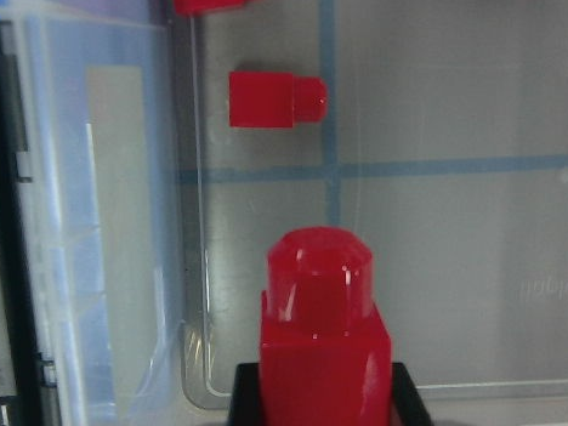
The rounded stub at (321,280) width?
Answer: My estimate is 1.0 in.
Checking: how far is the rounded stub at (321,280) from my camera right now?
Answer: Its depth is about 5.2 in.
